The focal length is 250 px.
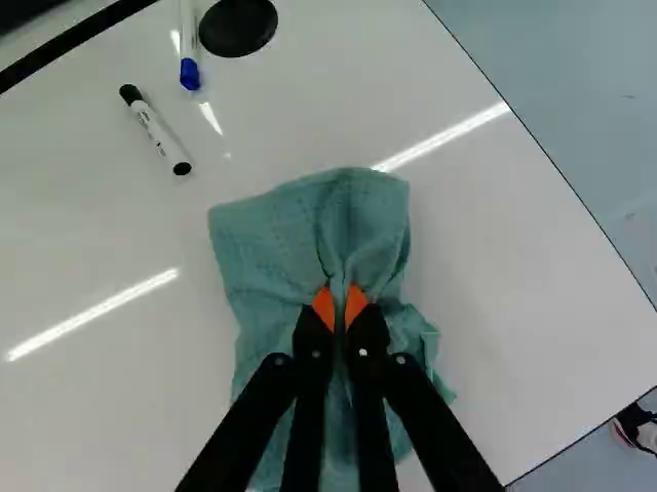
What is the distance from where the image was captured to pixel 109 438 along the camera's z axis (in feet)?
0.66

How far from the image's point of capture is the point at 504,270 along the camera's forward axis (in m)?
0.21

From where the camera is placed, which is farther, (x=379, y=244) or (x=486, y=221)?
(x=486, y=221)

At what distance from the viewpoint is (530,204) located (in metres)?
0.22

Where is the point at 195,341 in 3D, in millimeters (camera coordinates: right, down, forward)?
(-123, 76, 211)

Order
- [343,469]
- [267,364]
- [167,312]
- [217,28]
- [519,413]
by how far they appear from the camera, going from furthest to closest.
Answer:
1. [217,28]
2. [167,312]
3. [519,413]
4. [343,469]
5. [267,364]

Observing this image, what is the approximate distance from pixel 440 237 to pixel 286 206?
5.36 inches

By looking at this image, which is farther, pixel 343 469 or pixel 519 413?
pixel 519 413

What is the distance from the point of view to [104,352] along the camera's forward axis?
213mm

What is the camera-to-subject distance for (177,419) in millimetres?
201

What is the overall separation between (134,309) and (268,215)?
6.45 inches

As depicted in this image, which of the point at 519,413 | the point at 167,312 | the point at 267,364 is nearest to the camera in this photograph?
the point at 267,364

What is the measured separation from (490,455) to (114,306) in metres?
0.34

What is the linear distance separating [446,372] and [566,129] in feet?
4.42

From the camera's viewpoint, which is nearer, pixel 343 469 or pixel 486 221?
pixel 343 469

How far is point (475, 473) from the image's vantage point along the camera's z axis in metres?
0.08

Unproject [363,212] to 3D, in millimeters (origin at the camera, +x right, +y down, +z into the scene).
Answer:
(17, -28, 159)

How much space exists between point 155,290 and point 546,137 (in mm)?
1415

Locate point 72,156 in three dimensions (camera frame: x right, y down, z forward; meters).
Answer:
(-0.279, -0.104, 0.248)

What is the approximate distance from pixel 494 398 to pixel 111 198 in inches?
15.37

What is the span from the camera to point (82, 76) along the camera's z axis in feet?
0.87

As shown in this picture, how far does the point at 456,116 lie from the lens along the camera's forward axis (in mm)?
234

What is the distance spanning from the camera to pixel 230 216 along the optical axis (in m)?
0.17
